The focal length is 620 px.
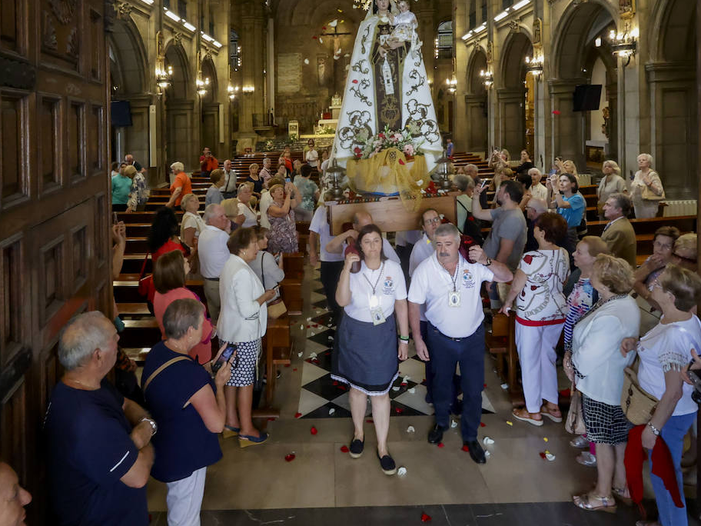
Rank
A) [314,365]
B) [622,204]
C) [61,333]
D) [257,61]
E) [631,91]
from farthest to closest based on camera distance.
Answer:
1. [257,61]
2. [631,91]
3. [314,365]
4. [622,204]
5. [61,333]

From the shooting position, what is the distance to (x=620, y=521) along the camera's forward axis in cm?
341

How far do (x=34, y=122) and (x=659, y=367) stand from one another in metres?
2.87

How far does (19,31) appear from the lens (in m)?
2.13

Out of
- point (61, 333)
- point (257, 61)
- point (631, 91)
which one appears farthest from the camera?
point (257, 61)

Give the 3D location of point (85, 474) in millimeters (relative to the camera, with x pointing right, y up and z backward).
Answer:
(-924, -737, -2266)

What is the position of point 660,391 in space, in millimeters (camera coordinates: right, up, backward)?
(1502, -622, -2927)

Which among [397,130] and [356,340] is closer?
[356,340]

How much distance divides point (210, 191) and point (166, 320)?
5318 mm

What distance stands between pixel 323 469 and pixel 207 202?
14.9 feet

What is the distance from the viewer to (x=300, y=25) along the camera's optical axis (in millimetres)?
32896

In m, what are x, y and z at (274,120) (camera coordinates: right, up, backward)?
(-3.90, 7.43, -32.02)

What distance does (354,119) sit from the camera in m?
5.88

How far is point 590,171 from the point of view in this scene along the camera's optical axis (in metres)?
17.6

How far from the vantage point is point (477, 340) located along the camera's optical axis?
416 cm

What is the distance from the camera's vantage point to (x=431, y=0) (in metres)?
28.1

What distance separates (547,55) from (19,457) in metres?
15.3

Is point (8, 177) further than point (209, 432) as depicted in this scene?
No

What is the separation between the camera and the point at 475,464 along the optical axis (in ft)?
13.4

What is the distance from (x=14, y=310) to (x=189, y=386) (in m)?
0.83

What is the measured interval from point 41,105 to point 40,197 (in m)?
0.36

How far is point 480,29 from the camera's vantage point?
21.0 m

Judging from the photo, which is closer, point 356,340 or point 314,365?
point 356,340
